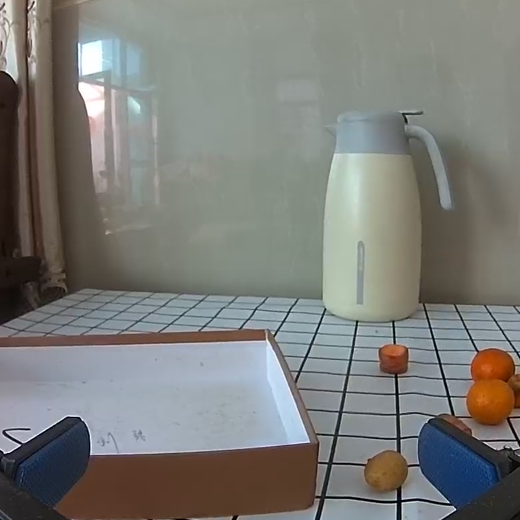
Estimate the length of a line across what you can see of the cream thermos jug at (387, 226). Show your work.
Physical size ≈ 26.8 cm
Opposite edges: (385, 321), (390, 111)
Size in pixels = √((390 − 385)² + (321 − 111)²) = 210 px
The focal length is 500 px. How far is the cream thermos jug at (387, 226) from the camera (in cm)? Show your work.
Distance from the camera = focal length × physical size ÷ size in pixels = 500 × 26.8 ÷ 210 = 63.8 cm
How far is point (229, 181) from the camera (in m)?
0.78
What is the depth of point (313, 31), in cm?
69.5
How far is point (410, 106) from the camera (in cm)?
68.7
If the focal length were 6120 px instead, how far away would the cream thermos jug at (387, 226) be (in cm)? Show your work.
Distance from the camera = focal length × physical size ÷ size in pixels = 6120 × 26.8 ÷ 210 = 781.0 cm
